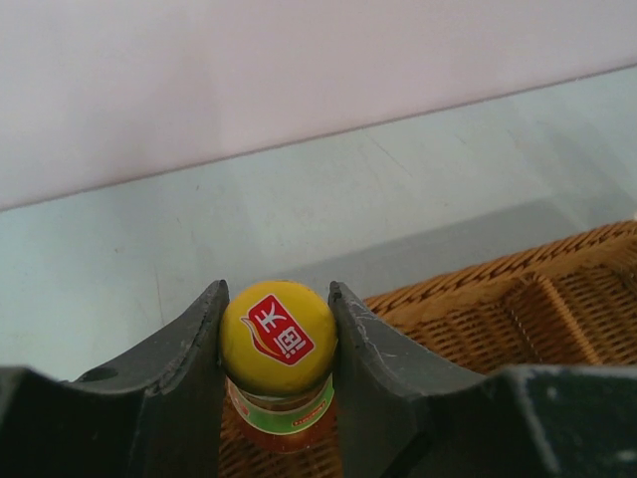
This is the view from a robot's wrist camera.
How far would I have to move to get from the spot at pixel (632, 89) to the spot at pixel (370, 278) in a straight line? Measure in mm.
~417 mm
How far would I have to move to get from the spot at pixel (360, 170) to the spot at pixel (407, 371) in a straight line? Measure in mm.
~366 mm
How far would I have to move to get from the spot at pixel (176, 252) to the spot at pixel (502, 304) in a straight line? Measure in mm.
~276 mm
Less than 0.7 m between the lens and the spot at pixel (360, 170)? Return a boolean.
true
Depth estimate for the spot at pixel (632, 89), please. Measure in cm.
~53.0 cm
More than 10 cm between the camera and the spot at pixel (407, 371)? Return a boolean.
false
